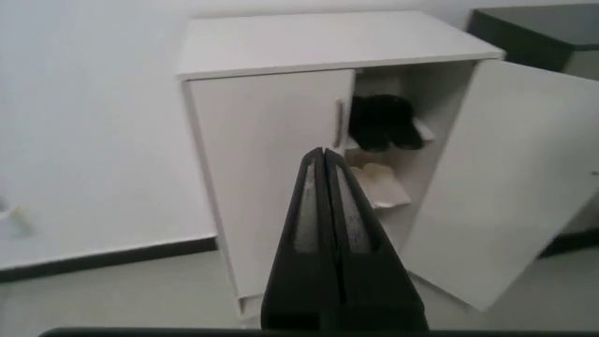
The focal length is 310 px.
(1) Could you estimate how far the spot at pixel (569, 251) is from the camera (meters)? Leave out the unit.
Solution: 1.077
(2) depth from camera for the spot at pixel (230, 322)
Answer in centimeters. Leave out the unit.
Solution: 86.0
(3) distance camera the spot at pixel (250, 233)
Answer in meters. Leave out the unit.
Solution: 0.602
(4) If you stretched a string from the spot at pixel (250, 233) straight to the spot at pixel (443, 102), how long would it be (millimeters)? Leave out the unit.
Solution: 458
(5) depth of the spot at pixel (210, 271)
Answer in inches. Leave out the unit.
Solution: 38.0
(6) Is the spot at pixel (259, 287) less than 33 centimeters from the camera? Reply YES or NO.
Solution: NO
